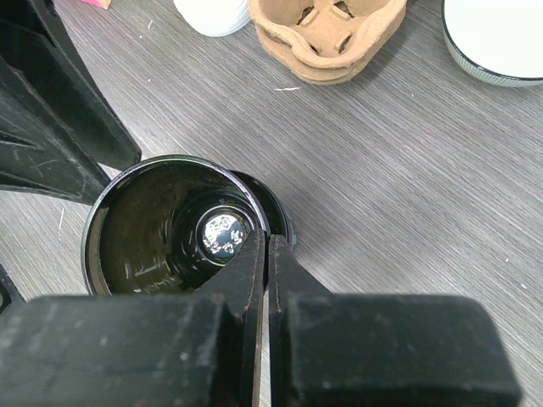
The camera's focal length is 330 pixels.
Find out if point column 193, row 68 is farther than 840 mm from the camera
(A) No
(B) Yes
A

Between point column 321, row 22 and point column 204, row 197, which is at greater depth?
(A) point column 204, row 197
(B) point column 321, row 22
B

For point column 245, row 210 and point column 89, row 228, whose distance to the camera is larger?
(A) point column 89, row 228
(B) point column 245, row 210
B

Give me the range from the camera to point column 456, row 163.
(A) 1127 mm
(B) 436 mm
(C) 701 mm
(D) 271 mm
D

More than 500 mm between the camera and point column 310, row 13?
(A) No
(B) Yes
A

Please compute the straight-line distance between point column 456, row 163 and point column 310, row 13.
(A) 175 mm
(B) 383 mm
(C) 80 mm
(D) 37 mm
A

